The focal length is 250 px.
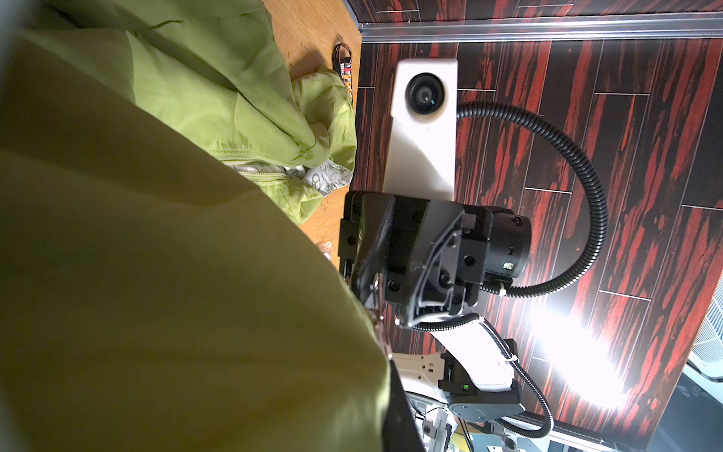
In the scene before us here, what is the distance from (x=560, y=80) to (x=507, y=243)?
2.128ft

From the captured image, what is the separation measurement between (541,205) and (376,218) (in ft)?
2.284

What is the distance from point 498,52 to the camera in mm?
662

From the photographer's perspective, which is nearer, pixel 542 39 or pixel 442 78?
pixel 442 78

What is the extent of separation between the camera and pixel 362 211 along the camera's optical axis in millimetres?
156

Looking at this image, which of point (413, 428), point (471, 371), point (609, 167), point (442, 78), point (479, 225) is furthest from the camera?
point (609, 167)

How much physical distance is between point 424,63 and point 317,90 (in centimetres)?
35.9

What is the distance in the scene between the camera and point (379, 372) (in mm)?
70

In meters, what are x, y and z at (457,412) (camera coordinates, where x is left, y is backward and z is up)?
(-0.145, -0.437, -0.293)

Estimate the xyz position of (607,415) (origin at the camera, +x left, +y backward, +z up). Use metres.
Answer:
(-0.672, -0.724, -0.496)

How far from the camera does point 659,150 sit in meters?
0.598

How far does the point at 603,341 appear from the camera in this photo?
694 mm

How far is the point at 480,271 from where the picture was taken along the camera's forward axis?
6.60 inches

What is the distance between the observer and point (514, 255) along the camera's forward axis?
0.737 ft

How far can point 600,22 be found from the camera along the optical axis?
0.578 m

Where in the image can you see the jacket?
(156,274)

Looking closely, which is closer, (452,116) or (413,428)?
(413,428)

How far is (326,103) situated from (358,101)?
1.180 ft
